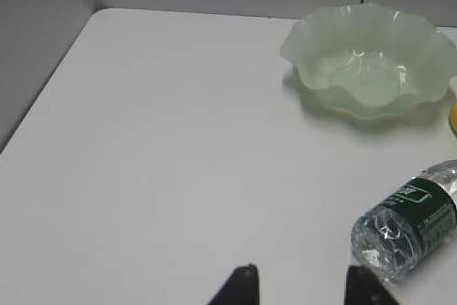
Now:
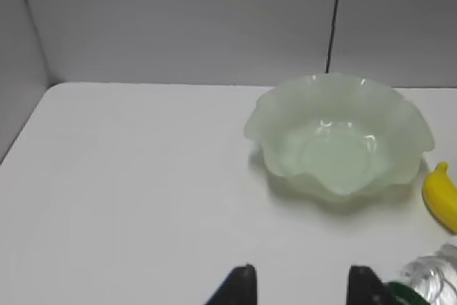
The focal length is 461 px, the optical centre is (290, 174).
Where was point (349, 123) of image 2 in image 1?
[380, 53]
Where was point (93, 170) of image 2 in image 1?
[138, 84]
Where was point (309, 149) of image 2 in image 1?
[341, 75]
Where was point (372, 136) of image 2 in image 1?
[403, 67]
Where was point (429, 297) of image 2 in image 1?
[449, 192]
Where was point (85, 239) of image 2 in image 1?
[132, 139]
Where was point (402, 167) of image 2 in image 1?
[431, 90]
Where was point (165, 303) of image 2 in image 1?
[205, 194]
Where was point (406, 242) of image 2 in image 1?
[430, 158]
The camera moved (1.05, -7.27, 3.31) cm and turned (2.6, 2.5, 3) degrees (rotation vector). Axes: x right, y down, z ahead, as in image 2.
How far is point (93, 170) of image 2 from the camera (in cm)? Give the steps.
Match in image 1: (138, 84)
Lens distortion: small
Without the rotation = (138, 84) rotated by (-2.6, -2.5, -3) degrees = (113, 113)
Parallax in y = 113 − 170 = -57 px
Pixels from centre = 113 − 174 = -61 px
Depth = (focal length × move down − pixels from centre × move ahead) / parallax = (461 × (-7.27) − (-61) × 3.31) / (-57) = (-3351.47 − (-201.91)) / (-57) = -3149.56 / (-57) = 55.3 cm
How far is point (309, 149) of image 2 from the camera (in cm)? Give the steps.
Match in image 1: (341, 75)
Lens distortion: small
Without the rotation = (341, 75) rotated by (-2.6, -2.5, -3) degrees = (316, 95)
Parallax in y = 95 − 149 = -54 px
Pixels from centre = 95 − 174 = -79 px
Depth = (focal length × move down − pixels from centre × move ahead) / parallax = (461 × (-7.27) − (-79) × 3.31) / (-54) = (-3351.47 − (-261.49)) / (-54) = -3089.98 / (-54) = 57.2 cm
